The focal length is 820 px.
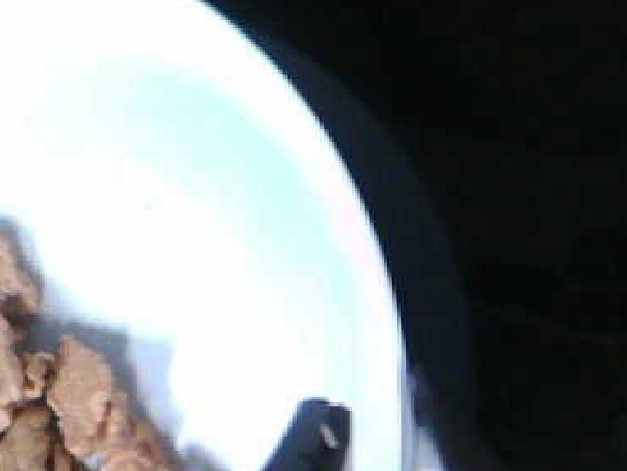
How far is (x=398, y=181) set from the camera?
0.16m

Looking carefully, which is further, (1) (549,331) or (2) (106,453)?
(2) (106,453)

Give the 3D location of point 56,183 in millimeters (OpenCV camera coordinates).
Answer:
(-57, -12, 187)

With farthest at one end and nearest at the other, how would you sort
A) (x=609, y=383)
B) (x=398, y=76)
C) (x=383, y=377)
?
(x=398, y=76) → (x=609, y=383) → (x=383, y=377)

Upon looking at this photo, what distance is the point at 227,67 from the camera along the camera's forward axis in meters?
0.14

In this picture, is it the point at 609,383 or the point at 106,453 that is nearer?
the point at 609,383

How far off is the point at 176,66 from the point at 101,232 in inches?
1.77

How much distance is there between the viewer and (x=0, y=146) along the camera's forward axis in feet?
0.63

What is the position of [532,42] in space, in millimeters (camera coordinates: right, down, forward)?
(41, -36, 154)

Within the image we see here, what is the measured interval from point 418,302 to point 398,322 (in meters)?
0.02

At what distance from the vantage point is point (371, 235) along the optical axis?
0.434ft

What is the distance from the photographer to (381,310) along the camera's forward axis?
0.12 metres

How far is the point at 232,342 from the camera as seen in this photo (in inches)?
6.45

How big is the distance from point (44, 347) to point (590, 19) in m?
0.13

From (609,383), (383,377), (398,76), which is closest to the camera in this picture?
(383,377)

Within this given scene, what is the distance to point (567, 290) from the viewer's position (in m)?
0.15

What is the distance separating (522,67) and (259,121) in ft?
0.17

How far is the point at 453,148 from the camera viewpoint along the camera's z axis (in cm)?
15.8

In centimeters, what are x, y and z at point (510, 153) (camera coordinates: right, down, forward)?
(3.7, -1.6, 15.4)

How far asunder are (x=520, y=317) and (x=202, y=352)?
6.3 centimetres

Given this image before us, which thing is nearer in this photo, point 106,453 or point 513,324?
point 513,324

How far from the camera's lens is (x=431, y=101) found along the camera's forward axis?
161 mm

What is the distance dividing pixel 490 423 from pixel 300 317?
40 millimetres
